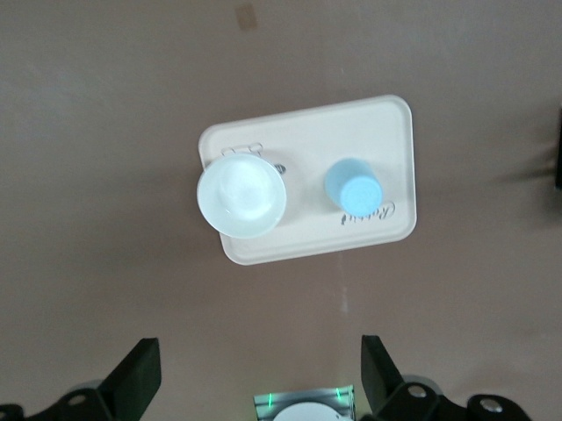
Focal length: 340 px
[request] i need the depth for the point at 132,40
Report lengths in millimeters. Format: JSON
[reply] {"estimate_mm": 448}
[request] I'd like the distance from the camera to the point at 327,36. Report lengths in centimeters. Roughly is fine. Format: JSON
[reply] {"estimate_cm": 45}
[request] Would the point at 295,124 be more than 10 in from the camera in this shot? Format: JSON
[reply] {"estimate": true}
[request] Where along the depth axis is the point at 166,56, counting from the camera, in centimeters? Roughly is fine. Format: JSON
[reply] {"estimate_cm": 46}
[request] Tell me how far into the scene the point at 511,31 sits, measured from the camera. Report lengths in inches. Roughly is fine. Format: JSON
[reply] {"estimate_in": 18}
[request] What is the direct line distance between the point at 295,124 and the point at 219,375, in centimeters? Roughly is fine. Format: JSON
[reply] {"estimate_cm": 47}
